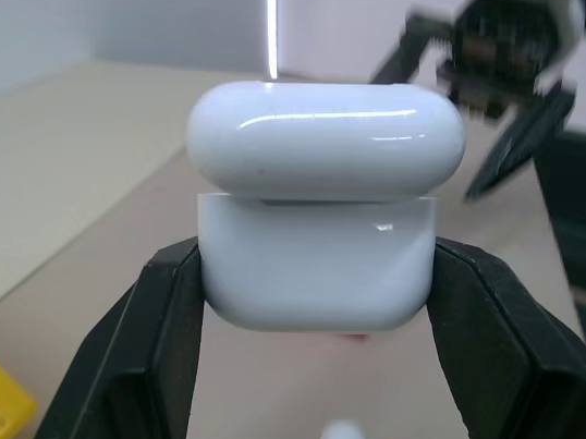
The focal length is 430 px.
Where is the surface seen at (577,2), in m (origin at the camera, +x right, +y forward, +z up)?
(0.136, 0.212, 0.103)

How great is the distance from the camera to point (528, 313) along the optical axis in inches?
2.64

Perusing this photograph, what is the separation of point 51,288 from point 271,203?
0.881ft

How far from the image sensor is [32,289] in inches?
11.38

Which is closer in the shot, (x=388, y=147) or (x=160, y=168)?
(x=388, y=147)

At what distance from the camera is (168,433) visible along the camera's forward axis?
2.51 inches

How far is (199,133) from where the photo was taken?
7.6 cm

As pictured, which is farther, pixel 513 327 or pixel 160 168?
pixel 160 168

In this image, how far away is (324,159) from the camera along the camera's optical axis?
0.075 meters

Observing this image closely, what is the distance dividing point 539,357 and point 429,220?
33 millimetres

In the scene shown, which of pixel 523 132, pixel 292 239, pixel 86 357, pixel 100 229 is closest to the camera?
pixel 86 357

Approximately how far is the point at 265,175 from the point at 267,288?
2.4 cm

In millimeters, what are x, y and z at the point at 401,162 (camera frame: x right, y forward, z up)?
(19, 75, 10)

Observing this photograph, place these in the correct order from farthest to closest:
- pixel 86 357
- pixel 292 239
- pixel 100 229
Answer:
pixel 100 229 → pixel 292 239 → pixel 86 357

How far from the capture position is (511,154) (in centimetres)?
19.1

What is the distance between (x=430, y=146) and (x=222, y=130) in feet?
0.118

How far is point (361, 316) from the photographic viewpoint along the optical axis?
0.087 m

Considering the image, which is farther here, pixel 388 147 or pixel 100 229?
pixel 100 229

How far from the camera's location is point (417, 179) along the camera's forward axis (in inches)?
3.04

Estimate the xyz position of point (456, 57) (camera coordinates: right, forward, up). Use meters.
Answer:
(0.087, 0.233, 0.086)

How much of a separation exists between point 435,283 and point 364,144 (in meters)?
0.036

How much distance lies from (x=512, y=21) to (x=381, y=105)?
0.180m

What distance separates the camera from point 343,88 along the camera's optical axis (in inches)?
3.19
